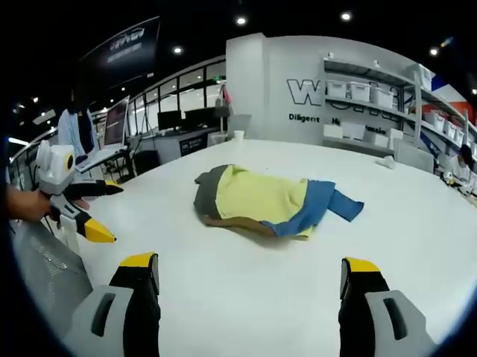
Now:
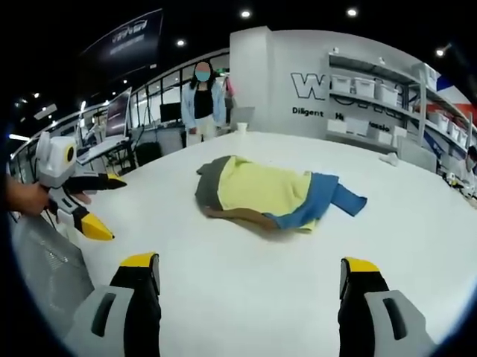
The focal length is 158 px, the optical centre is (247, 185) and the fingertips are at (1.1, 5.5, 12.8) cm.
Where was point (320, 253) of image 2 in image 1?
[318, 259]
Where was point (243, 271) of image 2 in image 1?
[241, 278]
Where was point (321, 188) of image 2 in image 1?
[318, 195]
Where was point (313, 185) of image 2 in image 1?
[309, 192]
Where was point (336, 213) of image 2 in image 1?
[333, 219]
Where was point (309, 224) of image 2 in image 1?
[306, 231]
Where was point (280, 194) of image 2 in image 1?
[277, 202]
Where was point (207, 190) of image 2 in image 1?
[205, 199]
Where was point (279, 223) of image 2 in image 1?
[276, 230]
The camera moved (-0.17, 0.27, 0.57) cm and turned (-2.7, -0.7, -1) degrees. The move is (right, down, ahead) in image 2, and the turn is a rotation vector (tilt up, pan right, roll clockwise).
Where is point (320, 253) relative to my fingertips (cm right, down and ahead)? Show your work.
Same point in image 1: (318, 259)
Lens distortion: too large to triangulate
Estimated depth ≈ 20.0 cm
Right of the camera ≈ 10.9 cm
Down from the camera ≈ 10.1 cm
Offset = (right, down, depth) - fingertips = (10.9, 10.1, 20.0) - (1.1, 5.5, 12.8) = (9.8, 4.6, 7.2) cm
Would closing now pinch that exact spot? no
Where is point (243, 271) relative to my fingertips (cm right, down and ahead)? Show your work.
Same point in image 1: (241, 278)
Lens distortion: too large to triangulate
Estimated depth ≈ 18.4 cm
Right of the camera ≈ -0.5 cm
Down from the camera ≈ 11.2 cm
Offset = (right, down, depth) - fingertips = (-0.5, 11.2, 18.4) - (1.1, 5.5, 12.8) = (-1.6, 5.7, 5.6) cm
Would closing now pinch that exact spot? no
